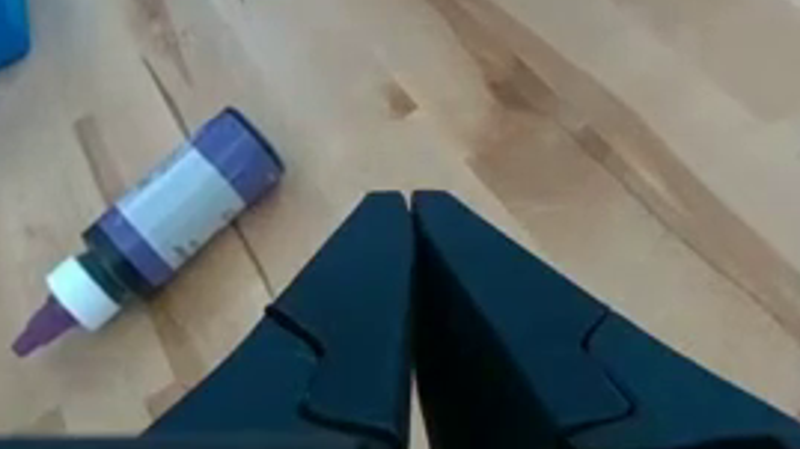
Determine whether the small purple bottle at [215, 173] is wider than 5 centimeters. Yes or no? No.
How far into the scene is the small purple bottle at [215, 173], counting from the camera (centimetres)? 36.1 centimeters.
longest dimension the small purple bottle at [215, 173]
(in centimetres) 12.0 centimeters.
